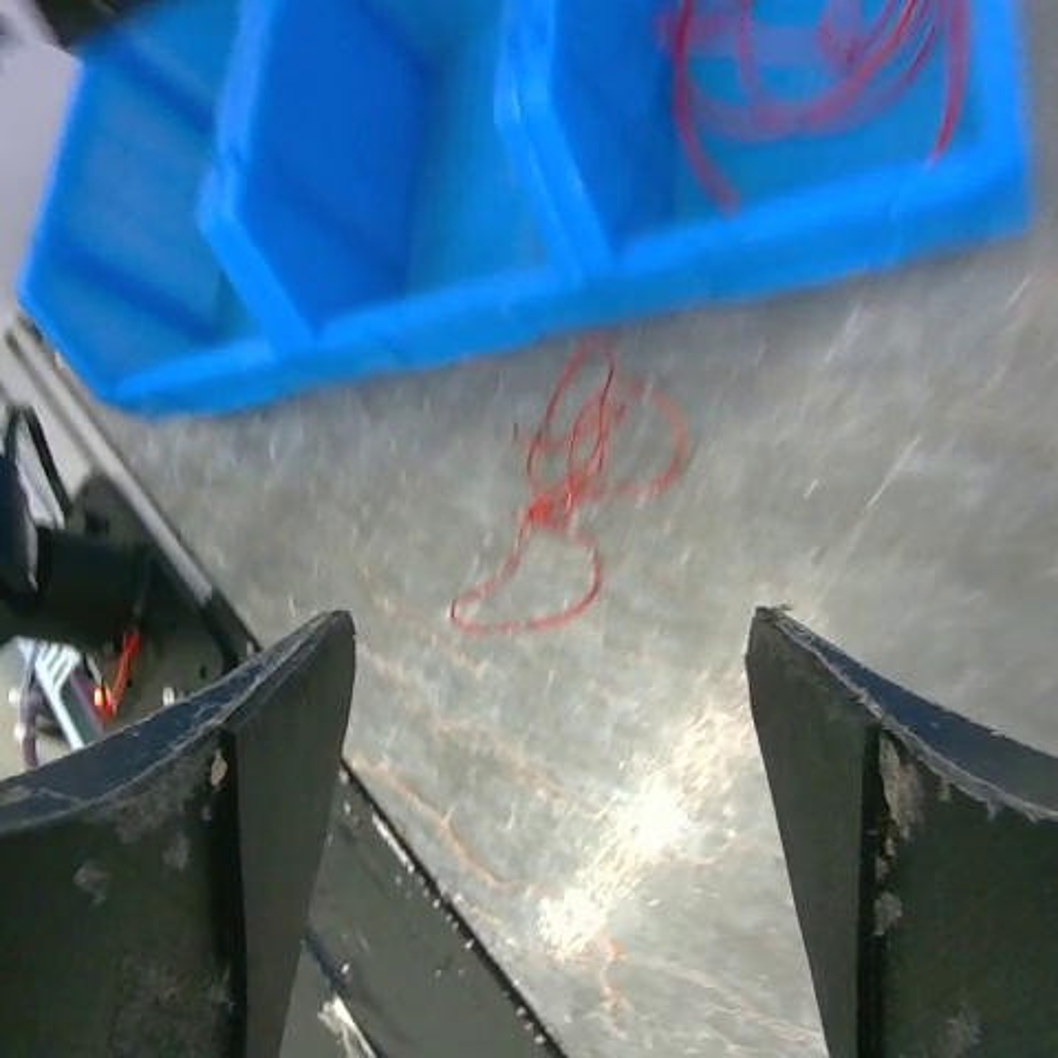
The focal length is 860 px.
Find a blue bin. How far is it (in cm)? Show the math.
Location: (856, 199)
Edge pixels: (514, 159), (1026, 159)
Size in the image = 1026 - 514 = 512 px
True size ≈ 16.4 cm
Distance = focal length * true size / size in the image = 860 * 16.4 / 512 = 27.5 cm
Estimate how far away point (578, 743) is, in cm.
33.8
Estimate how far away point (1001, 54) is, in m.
0.242
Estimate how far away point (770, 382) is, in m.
0.342
